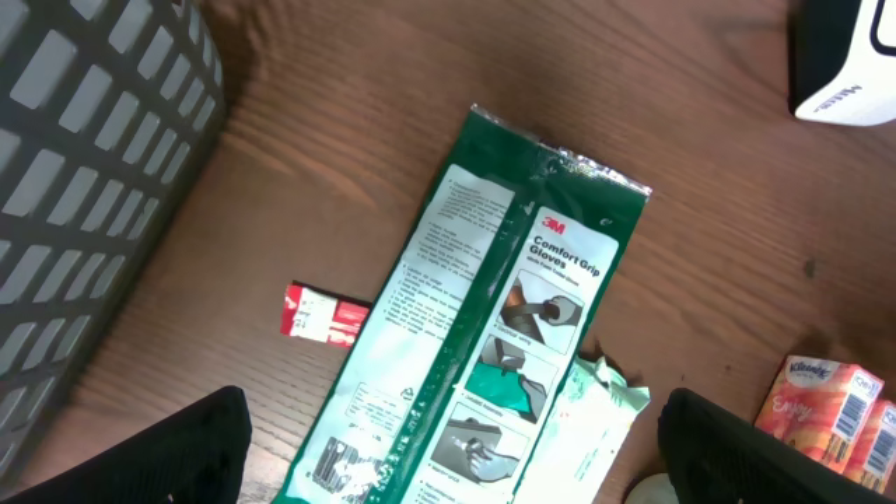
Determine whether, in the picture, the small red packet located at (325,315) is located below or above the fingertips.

above

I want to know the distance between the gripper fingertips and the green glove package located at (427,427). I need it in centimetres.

20.4

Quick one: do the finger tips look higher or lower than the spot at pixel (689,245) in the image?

lower

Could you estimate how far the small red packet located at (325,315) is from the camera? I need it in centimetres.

30.4

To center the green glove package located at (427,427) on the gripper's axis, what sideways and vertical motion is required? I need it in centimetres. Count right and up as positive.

[-1.4, -15.1]

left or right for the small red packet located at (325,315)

left

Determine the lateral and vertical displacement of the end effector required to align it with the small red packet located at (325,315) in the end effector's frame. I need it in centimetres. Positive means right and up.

[-8.4, -9.9]

